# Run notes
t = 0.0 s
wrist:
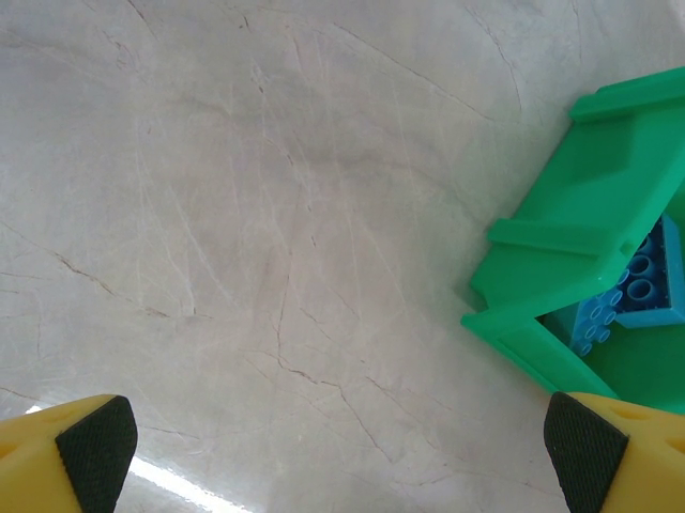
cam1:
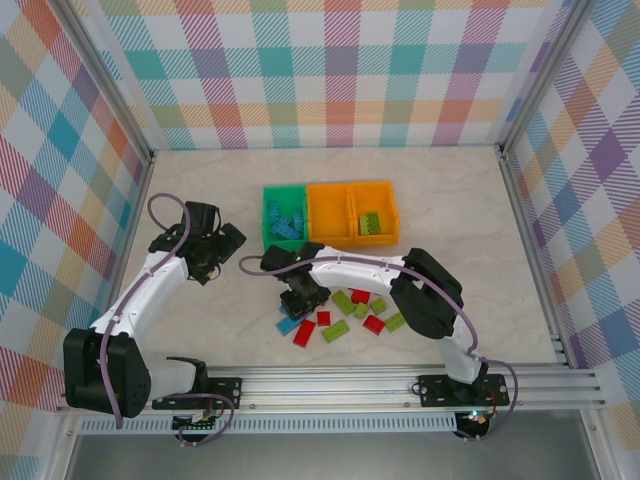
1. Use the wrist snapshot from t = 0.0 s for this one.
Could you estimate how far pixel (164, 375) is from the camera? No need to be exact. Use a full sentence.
The photo places pixel (164, 375) at a depth of 18 centimeters.
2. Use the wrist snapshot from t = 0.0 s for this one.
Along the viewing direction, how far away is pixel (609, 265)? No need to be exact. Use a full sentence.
Relative to the camera, pixel (609, 265) sits at a depth of 16 centimeters.
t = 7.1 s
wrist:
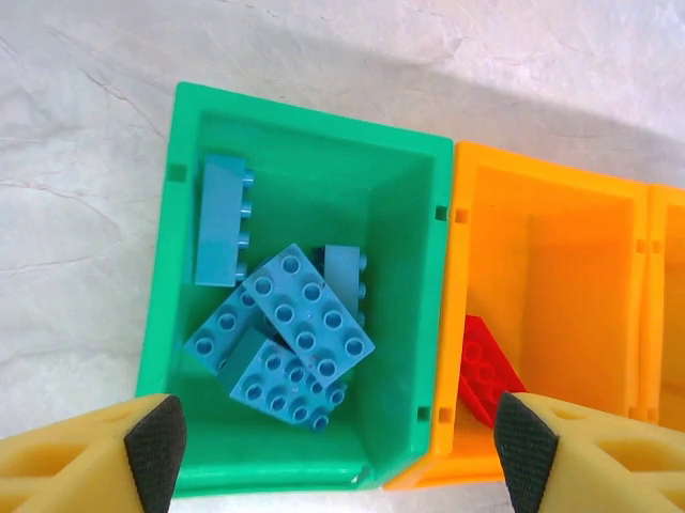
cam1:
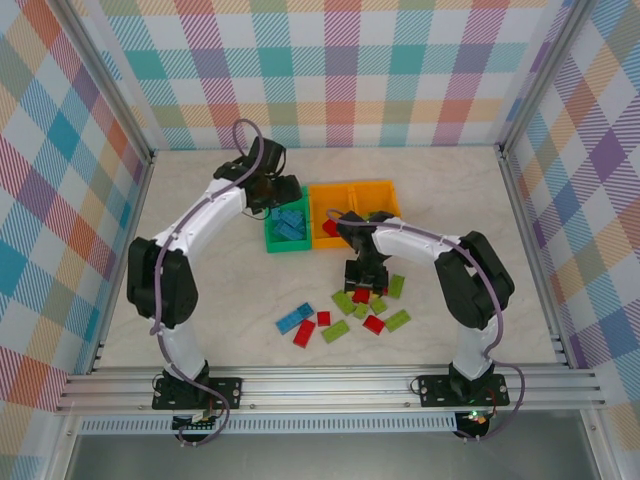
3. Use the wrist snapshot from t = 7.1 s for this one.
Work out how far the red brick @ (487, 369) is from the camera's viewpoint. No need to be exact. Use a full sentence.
The photo places the red brick @ (487, 369) at a depth of 26 centimeters.
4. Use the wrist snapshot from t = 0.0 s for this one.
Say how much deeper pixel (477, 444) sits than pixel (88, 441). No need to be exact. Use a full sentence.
Measured from the camera, pixel (477, 444) sits behind pixel (88, 441) by 18 centimeters.
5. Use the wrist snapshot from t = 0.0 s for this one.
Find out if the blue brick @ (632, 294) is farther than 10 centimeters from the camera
Yes
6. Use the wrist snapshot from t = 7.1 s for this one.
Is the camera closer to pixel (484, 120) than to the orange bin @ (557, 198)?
No
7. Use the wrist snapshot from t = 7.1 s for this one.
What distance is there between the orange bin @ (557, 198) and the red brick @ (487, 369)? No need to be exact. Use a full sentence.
The orange bin @ (557, 198) and the red brick @ (487, 369) sit about 11 centimeters from each other.
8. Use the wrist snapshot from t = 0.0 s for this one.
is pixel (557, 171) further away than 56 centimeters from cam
No
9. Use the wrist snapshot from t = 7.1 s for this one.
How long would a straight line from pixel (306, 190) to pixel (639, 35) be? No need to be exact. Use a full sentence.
Between pixel (306, 190) and pixel (639, 35), the distance is 30 centimeters.
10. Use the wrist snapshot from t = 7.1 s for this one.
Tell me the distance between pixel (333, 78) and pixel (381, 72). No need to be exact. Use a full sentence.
From pixel (333, 78) to pixel (381, 72) it is 3 centimeters.
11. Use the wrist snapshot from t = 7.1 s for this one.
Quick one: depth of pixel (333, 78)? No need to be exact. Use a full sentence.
The range from the camera to pixel (333, 78) is 26 centimeters.
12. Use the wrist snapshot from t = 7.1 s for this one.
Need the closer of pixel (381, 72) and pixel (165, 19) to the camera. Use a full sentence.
Between pixel (381, 72) and pixel (165, 19), the one that comes first in depth is pixel (165, 19).
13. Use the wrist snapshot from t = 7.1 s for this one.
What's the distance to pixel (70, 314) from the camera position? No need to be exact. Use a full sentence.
Pixel (70, 314) is at a depth of 21 centimeters.
